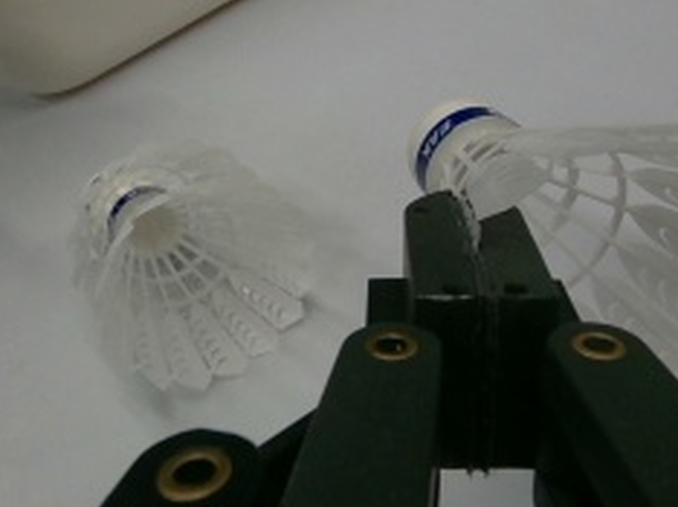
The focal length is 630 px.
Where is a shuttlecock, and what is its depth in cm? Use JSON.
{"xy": [192, 236], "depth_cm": 22.3}
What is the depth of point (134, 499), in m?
0.06
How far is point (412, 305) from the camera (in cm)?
7.9
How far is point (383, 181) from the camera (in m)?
0.24
